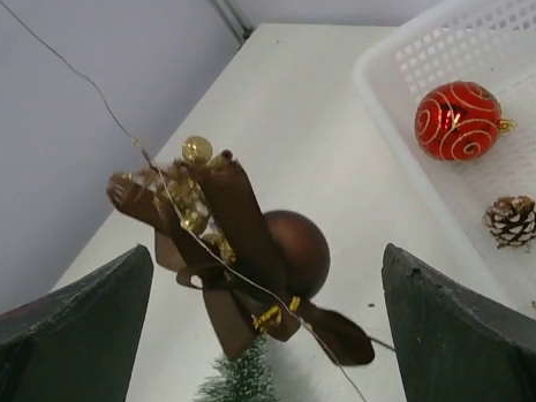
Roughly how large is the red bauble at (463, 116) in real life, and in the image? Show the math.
Physical span ≈ 7.6 cm
Edges: (426, 152), (489, 92)
Span in the image = √((489 − 426)² + (152 − 92)²) = 87 px
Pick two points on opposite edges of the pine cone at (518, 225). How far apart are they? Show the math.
Physical span ≈ 4.1 cm
Edges: (501, 198), (528, 242)
Span in the image = √((528 − 501)² + (242 − 198)²) = 52 px
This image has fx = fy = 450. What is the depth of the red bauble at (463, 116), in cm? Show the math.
Depth = focal length × physical span / span in the image = 450 × 7.6 / 87 = 39.3 cm
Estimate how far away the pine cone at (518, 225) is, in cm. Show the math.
Depth = focal length × physical span / span in the image = 450 × 4.1 / 52 = 35.5 cm
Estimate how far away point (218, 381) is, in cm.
43.2
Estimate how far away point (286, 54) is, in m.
0.72
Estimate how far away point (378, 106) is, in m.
0.41
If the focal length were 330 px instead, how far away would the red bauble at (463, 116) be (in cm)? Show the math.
Depth = focal length × physical span / span in the image = 330 × 7.6 / 87 = 28.8 cm
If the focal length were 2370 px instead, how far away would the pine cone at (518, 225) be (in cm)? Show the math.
Depth = focal length × physical span / span in the image = 2370 × 4.1 / 52 = 186.9 cm
